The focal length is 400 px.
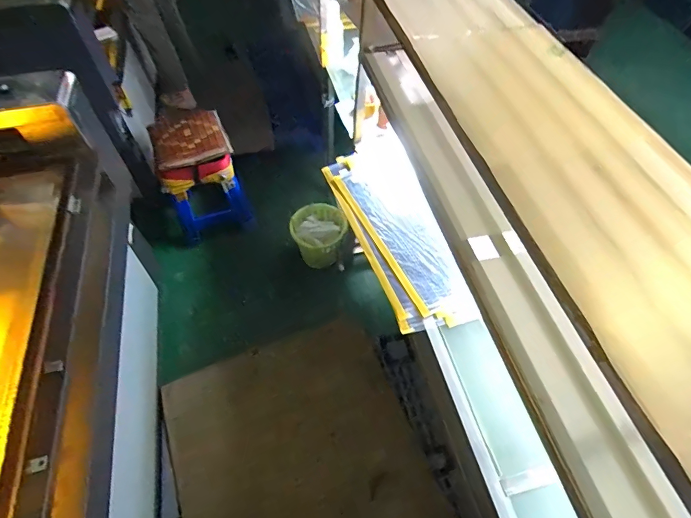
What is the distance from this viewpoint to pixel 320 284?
1.937 meters

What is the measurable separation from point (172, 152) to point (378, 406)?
1368 millimetres

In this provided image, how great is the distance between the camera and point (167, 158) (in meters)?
1.714

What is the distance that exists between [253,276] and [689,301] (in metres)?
1.701

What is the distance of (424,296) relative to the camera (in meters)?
1.030

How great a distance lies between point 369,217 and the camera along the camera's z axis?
3.880ft

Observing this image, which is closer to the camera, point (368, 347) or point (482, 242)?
point (482, 242)

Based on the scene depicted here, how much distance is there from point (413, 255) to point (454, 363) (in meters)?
0.314

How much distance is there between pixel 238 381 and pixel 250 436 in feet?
0.659

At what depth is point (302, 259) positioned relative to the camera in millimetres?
1967

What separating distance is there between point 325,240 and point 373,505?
110.5cm

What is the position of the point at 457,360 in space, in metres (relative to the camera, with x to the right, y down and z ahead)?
(0.270, 0.246, 0.961)

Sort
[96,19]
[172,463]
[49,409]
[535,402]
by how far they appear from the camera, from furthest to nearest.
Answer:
[96,19] > [172,463] > [49,409] > [535,402]

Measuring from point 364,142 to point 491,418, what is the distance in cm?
96.0

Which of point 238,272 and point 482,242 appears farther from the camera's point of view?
point 238,272

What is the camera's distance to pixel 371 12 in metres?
1.048

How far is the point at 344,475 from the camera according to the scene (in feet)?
4.590

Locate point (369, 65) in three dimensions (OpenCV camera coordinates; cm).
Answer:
(6.7, -54.8, 111.9)

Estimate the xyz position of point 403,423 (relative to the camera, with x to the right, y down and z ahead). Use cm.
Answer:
(21.1, 60.2, 144.8)

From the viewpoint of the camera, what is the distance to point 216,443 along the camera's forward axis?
143.1 centimetres

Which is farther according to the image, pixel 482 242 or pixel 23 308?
pixel 23 308

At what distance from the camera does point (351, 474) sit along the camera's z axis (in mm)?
1400

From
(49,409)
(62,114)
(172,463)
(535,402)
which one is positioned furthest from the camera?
(172,463)
